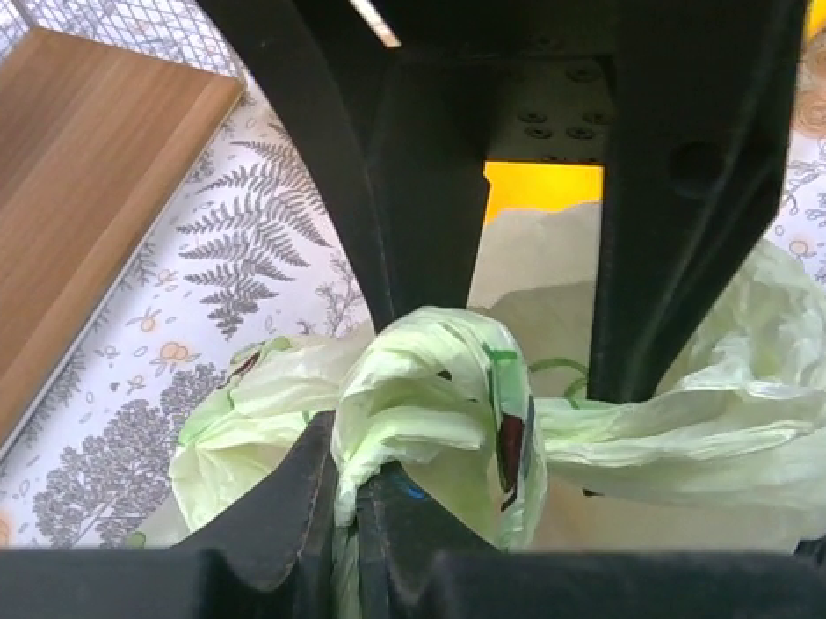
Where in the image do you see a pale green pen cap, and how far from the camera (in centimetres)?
I don't see the pale green pen cap anywhere in the frame.
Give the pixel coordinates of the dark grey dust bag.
I can't see the dark grey dust bag here.
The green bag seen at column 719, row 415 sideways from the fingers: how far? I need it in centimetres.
7.5 cm to the right
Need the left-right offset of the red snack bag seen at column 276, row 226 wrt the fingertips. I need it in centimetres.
I can't tell, because I don't see any red snack bag.
